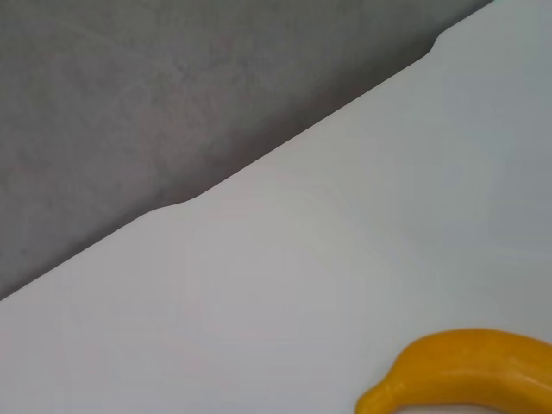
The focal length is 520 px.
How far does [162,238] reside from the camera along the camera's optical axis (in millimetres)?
457

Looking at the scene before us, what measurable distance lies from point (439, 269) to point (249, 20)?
26.8 centimetres

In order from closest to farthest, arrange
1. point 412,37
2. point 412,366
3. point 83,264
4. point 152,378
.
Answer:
point 412,366 → point 152,378 → point 83,264 → point 412,37

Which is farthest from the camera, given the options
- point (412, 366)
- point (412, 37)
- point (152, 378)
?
point (412, 37)

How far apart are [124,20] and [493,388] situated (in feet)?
1.112

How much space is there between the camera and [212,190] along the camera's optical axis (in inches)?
19.23

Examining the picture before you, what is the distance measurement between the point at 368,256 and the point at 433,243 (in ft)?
0.149

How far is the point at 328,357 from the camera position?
1.078 feet

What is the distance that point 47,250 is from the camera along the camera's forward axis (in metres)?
0.445

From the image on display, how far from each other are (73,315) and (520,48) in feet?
1.567

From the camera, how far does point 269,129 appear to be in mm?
520

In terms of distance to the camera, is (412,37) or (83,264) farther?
(412,37)

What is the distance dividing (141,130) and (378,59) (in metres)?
0.276

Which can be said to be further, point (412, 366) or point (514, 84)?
point (514, 84)

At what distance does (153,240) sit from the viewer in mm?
459

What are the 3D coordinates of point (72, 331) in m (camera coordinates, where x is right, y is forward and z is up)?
(-0.151, 0.406, -0.094)

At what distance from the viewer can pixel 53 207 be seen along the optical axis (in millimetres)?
428

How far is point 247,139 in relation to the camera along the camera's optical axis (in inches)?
20.05

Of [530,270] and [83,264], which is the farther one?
[83,264]

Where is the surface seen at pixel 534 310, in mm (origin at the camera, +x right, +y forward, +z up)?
(155, 312, -60)

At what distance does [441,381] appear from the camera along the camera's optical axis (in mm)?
274

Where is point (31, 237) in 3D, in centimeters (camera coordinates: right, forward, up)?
(-19.3, 43.0, -2.3)

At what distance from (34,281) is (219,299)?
184mm
